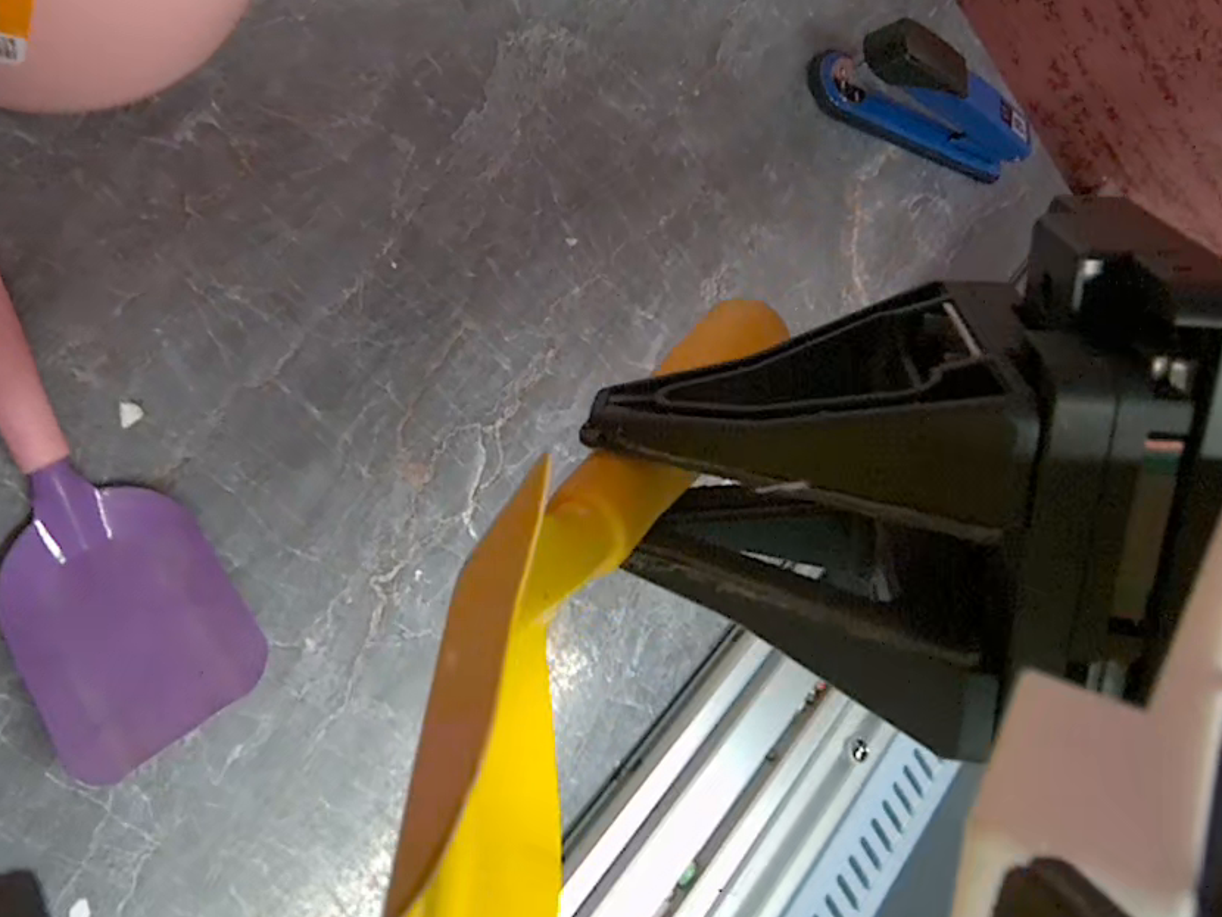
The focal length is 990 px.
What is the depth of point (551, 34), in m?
0.515
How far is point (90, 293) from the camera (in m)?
0.378
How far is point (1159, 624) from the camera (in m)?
0.157
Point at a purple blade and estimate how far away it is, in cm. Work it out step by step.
Location: (134, 632)
Edge pixels: (30, 477), (183, 734)
Span in pixels = sqrt((183 - 30)**2 + (734 - 477)**2) = 299 px
Real span ~ 9.9 cm
Distance from the camera = focal length * real span / span in pixels = 990 * 9.9 / 299 = 32.8 cm
